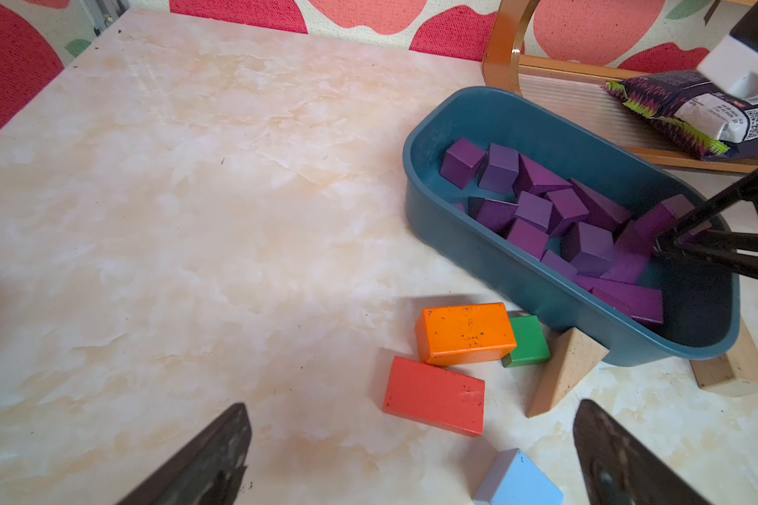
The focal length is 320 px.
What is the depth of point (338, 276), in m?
0.243
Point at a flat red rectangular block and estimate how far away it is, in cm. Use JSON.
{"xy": [433, 396], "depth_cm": 19.3}
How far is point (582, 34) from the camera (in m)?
0.484
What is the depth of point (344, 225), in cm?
27.0
